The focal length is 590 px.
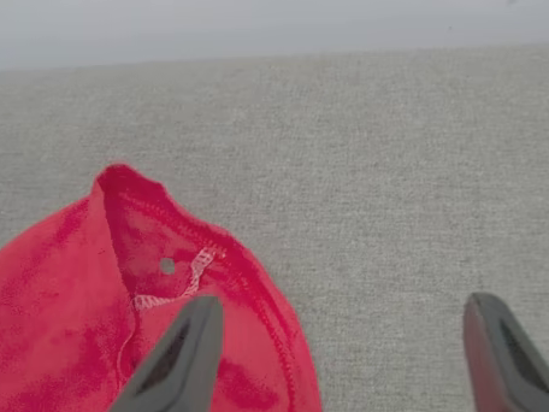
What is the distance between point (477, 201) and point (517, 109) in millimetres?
85

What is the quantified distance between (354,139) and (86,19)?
373 mm

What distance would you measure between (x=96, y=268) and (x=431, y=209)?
0.501 ft

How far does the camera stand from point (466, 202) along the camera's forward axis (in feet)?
0.922

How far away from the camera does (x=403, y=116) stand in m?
0.338

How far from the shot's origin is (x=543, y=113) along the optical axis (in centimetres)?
32.5

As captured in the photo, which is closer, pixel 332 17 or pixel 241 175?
pixel 241 175

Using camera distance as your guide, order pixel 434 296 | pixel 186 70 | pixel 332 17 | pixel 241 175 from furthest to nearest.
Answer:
pixel 332 17 > pixel 186 70 > pixel 241 175 > pixel 434 296

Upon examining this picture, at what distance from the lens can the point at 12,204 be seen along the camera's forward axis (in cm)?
32.7

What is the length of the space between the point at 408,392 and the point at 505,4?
435 mm

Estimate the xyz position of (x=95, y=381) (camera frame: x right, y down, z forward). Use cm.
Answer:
(-6.7, 6.7, 23.1)

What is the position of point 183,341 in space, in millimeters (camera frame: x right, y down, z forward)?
(-14, 21, 94)

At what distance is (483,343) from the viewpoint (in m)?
0.090

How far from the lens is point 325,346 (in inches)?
9.31

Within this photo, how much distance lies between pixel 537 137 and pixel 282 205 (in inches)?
5.65

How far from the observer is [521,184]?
0.935 ft

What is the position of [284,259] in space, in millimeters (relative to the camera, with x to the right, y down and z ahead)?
(5, 25, 271)

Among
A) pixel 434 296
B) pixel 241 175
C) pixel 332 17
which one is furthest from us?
pixel 332 17

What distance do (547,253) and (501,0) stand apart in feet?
1.175

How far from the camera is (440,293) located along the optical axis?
9.68 inches

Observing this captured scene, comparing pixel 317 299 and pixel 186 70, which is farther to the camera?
pixel 186 70

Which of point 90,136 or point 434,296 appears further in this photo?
point 90,136

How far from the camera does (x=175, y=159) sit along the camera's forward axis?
0.333 m
